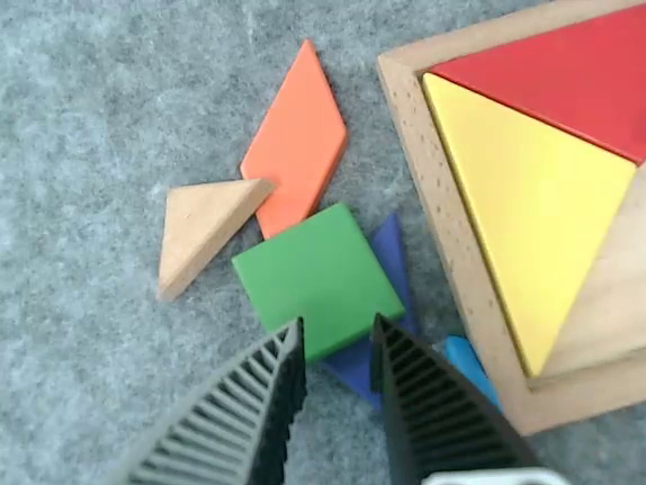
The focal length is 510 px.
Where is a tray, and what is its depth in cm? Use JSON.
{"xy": [439, 191], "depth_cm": 15.0}
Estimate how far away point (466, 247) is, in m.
0.146
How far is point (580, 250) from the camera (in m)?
0.144
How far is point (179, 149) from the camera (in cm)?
16.6
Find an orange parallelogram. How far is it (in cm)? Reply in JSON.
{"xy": [295, 140], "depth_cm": 15.7}
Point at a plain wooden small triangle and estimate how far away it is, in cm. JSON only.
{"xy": [204, 228], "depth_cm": 15.2}
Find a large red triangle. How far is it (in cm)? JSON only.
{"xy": [585, 68], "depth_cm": 15.5}
